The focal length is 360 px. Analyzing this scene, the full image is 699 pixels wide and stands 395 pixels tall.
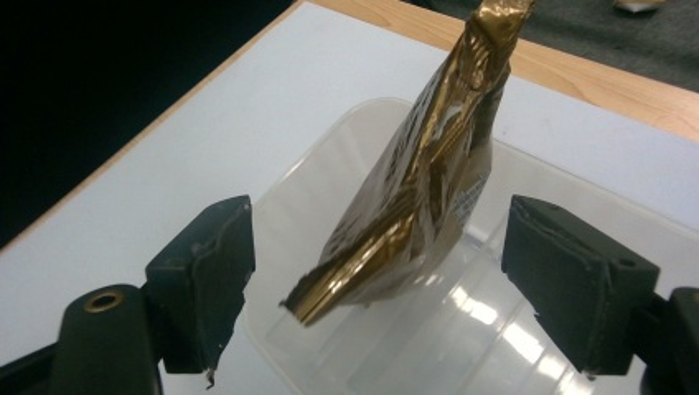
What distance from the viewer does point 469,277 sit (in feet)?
0.739

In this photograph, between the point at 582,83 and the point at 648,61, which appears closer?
the point at 582,83

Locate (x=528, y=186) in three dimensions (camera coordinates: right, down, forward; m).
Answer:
(0.082, -0.005, 0.163)

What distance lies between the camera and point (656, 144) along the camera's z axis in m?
0.239

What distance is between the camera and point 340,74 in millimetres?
344

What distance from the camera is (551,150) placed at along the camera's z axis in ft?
0.832

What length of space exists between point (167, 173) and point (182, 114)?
7.4 cm

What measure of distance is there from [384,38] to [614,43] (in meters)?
1.036

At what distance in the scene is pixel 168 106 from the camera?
40.5 centimetres

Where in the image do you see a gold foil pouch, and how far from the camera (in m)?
(421, 181), 0.103 m

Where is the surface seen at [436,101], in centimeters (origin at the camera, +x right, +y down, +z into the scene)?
(2.5, -2.8, 10.4)

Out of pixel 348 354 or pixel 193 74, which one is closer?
pixel 348 354

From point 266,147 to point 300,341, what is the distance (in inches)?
6.74

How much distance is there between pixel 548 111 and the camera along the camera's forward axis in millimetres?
269

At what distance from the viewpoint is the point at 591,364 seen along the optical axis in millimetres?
69

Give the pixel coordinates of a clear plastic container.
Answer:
(330, 140)

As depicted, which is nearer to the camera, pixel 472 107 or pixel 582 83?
pixel 472 107

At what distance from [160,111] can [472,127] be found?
0.394 meters

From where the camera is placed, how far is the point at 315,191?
20.1 centimetres
